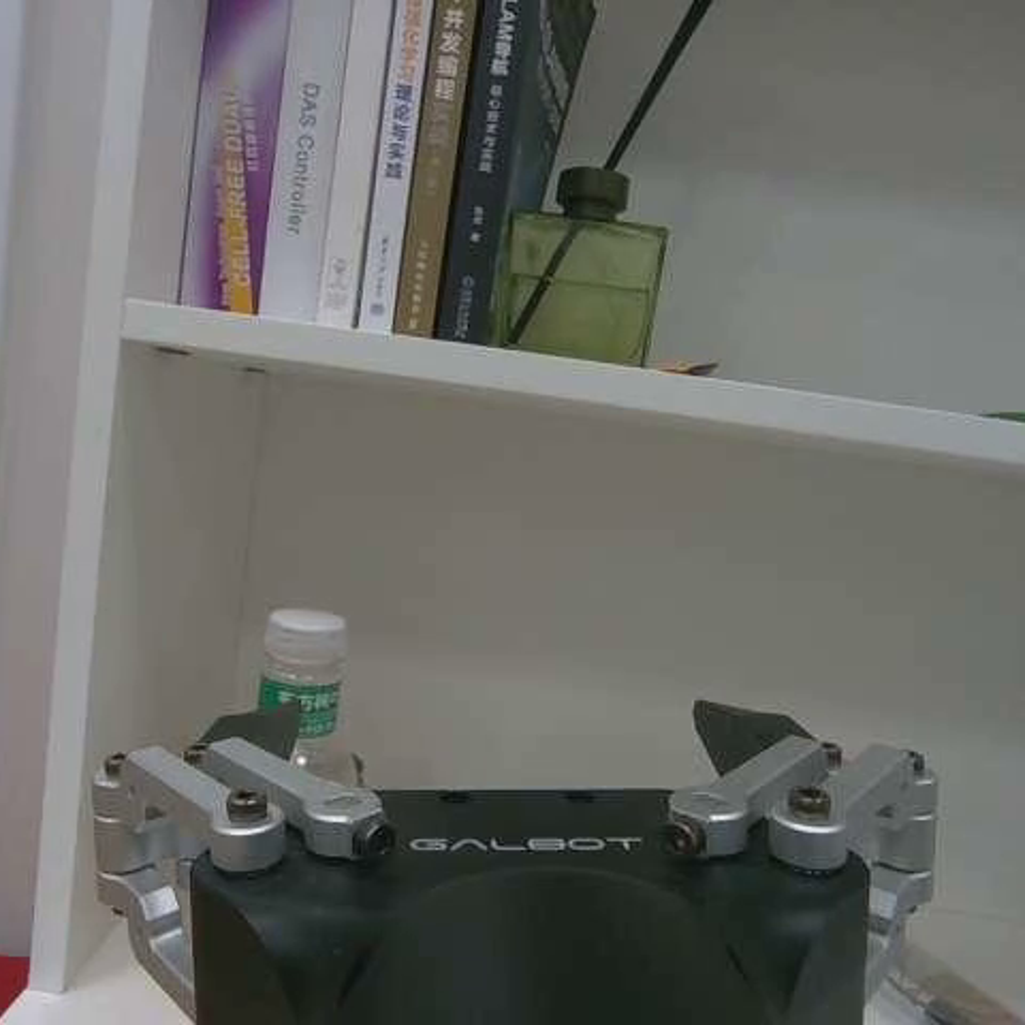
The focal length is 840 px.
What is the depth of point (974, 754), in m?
0.618
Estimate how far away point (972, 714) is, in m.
0.615
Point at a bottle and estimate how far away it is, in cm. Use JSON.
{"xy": [596, 304], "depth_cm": 47.7}
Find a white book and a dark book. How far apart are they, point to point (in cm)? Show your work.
White book: pixel (312, 80), depth ≈ 41.9 cm
Dark book: pixel (530, 48), depth ≈ 41.4 cm
Offset in the image plane ≈ 11.0 cm
Depth offset = 41.9 − 41.4 = 0.5 cm
Distance = √(offset in the image plane² + depth offset²) = √(11.0² + 0.5²) = 11.0 cm
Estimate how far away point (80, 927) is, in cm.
42.7
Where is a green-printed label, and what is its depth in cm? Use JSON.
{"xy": [317, 699], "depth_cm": 41.6}
